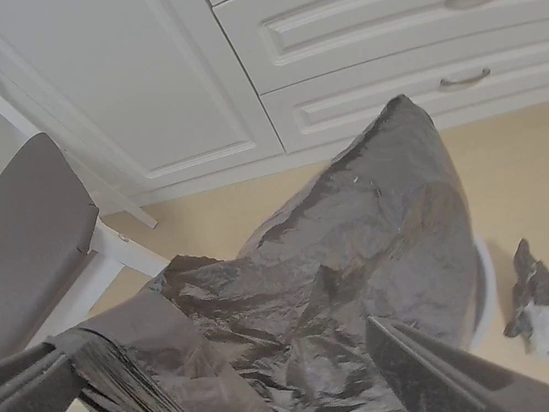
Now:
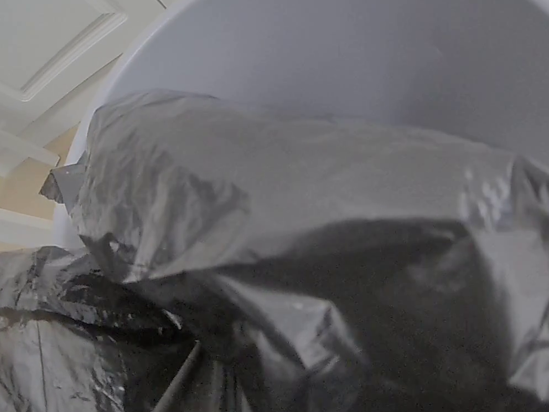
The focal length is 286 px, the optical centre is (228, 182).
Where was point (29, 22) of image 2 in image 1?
[185, 134]
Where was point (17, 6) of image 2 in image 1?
[183, 123]
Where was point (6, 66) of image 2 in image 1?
[149, 153]
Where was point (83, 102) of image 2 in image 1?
[191, 186]
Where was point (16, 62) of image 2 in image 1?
[158, 153]
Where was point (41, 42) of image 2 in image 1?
[186, 147]
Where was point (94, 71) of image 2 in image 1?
[212, 170]
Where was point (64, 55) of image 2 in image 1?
[198, 157]
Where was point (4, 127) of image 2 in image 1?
[115, 190]
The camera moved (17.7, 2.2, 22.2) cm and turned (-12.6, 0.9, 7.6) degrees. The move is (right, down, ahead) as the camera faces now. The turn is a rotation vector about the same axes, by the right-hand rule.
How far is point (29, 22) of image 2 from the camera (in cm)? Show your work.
In image 1: (185, 134)
Lens distortion: too large to triangulate
Estimated depth ≈ 34.0 cm
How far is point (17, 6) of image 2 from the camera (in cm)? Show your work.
In image 1: (183, 123)
Lens distortion: too large to triangulate
Estimated depth ≈ 31.0 cm
